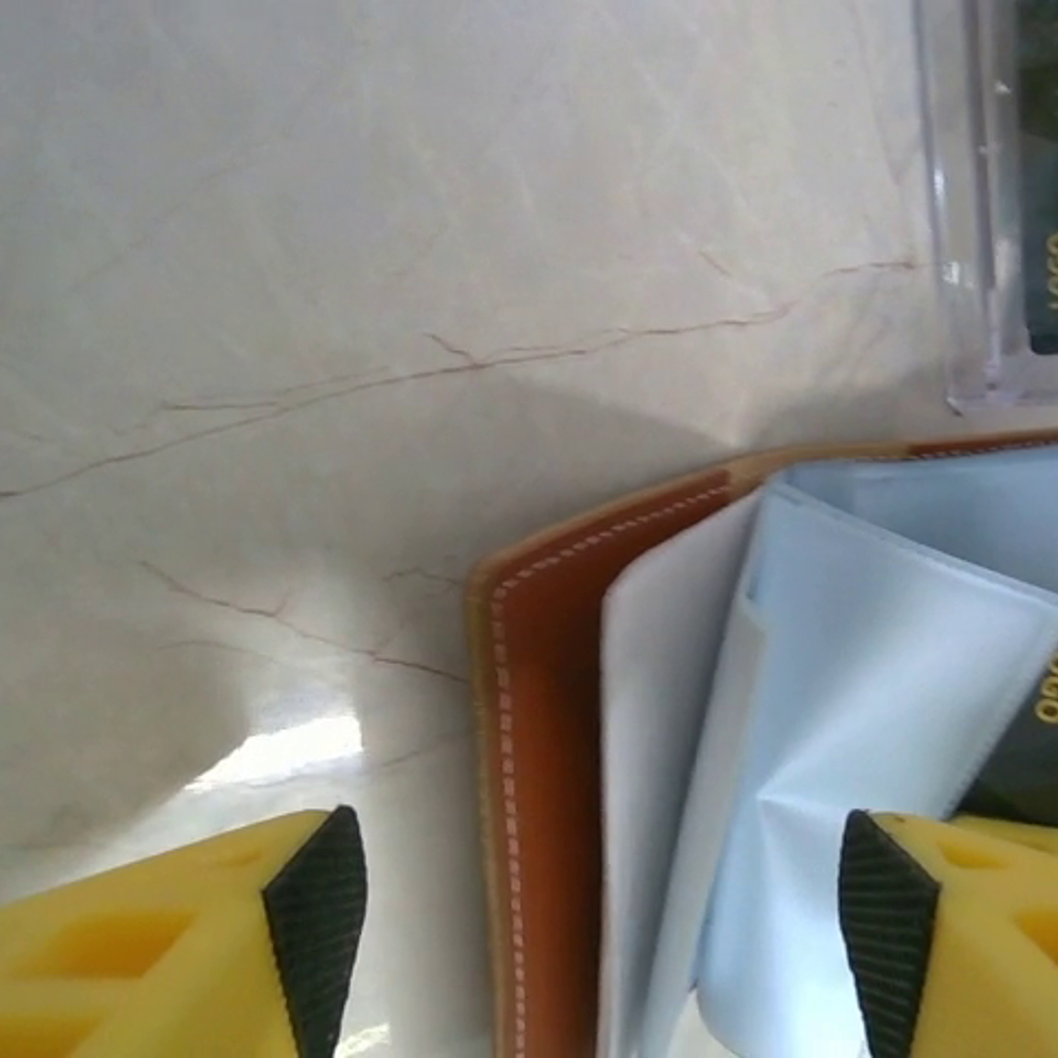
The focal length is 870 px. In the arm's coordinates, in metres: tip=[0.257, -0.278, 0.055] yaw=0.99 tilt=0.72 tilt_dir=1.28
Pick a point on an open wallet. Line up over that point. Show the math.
Open wallet: at (543, 728)
Going straight down, the gripper lands at: (426, 731)
Error right in the picture ~ 0.014 m
Error up in the picture ~ -0.001 m
Picture right, in the arm's axes = (cos(yaw), sin(yaw)) = (cos(0.99), sin(0.99)) = (0.549, 0.836)
Picture up, in the arm's axes = (-sin(yaw), cos(yaw)) = (-0.836, 0.549)
Move = error right * picture right + error up * picture up = 0.014 * (0.549, 0.836) + (-0.001) * (-0.836, 0.549) = (0.009, 0.011) m
Target = tip + move = (0.257, -0.278) + (0.009, 0.011) = (0.266, -0.267) m
Distance to move = sqrt(0.009**2 + 0.011**2) = 0.014 m
Lined up before moving (within 0.02 m)? 0.014 < 0.02, so yes
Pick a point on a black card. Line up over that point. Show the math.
Black card: at (1045, 717)
Going straight down, the gripper lands at: (426, 731)
Error right in the picture ~ 0.084 m
Error up in the picture ~ -0.008 m
Picture right, in the arm's axes = (cos(yaw), sin(yaw)) = (cos(0.99), sin(0.99)) = (0.549, 0.836)
Picture up, in the arm's axes = (-sin(yaw), cos(yaw)) = (-0.836, 0.549)
Move = error right * picture right + error up * picture up = 0.084 * (0.549, 0.836) + (-0.008) * (-0.836, 0.549) = (0.053, 0.066) m
Target = tip + move = (0.257, -0.278) + (0.053, 0.066) = (0.310, -0.212) m
Distance to move = sqrt(0.053**2 + 0.066**2) = 0.085 m
Lined up before moving (within 0.02 m)? 0.085 >= 0.02, so no
